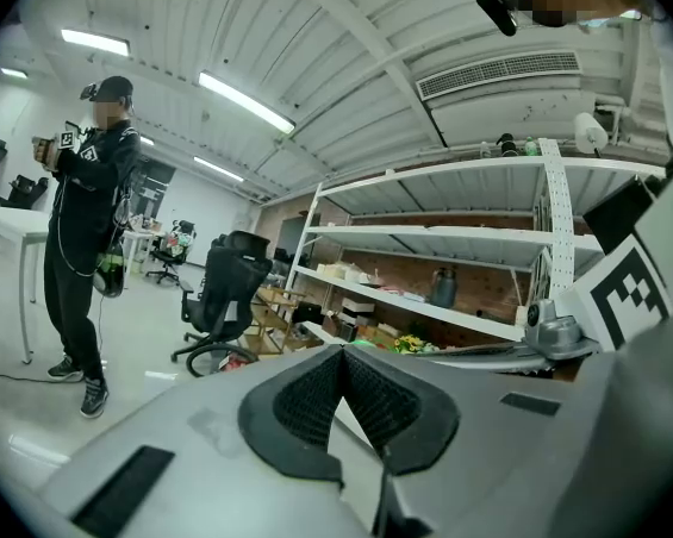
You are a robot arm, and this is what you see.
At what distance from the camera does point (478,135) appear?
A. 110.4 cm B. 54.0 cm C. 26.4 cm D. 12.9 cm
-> A
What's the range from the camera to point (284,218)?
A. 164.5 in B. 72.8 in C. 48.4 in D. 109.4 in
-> A
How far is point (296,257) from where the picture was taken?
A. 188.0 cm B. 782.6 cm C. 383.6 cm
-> A
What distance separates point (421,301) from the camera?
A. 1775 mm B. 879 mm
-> B
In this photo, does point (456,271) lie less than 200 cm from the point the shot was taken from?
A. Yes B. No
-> A
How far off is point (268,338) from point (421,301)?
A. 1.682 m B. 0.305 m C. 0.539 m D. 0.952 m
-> A
